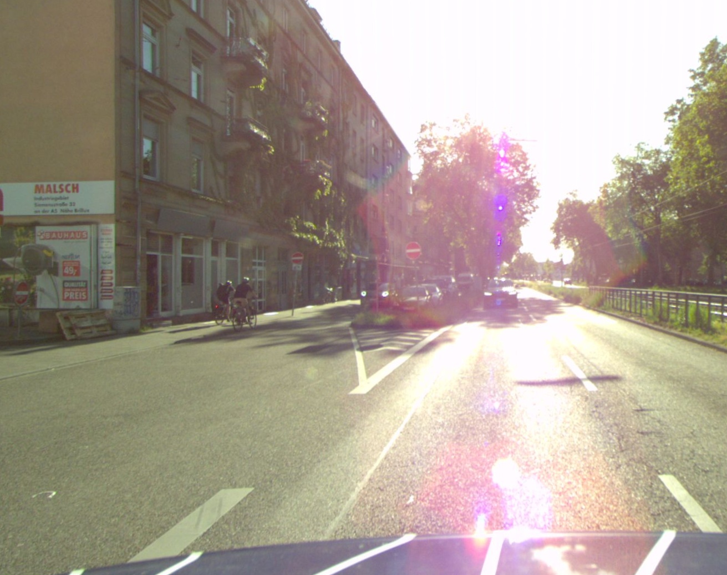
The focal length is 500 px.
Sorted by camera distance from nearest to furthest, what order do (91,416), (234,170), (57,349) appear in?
1. (91,416)
2. (57,349)
3. (234,170)

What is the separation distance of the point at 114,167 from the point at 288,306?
14152 mm

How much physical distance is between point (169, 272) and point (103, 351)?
6.22 meters

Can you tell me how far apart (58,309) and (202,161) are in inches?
299

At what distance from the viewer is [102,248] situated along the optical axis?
1797 centimetres

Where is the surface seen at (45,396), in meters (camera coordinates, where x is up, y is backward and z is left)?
(-1.75, -9.95, 4.87)

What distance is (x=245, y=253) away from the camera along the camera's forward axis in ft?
83.4

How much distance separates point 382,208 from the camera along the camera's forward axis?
5085 cm

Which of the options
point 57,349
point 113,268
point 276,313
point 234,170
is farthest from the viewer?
point 276,313

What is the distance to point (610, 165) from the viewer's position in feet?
188

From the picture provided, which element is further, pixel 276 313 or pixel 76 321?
pixel 276 313

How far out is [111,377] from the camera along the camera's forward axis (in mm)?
11304

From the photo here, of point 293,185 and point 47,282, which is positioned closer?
point 47,282

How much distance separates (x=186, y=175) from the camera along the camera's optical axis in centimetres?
2107

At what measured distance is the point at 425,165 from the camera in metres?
54.7

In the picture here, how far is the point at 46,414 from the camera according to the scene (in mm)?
8607

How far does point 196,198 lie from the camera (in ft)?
70.6

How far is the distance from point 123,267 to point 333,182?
1680 cm

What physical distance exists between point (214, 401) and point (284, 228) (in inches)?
855

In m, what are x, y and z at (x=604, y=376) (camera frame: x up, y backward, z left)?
(-1.48, -7.63, -3.97)

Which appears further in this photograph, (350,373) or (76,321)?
(76,321)

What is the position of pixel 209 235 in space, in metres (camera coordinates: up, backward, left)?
(2.11, -22.58, 5.68)

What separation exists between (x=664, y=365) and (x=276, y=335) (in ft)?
40.6
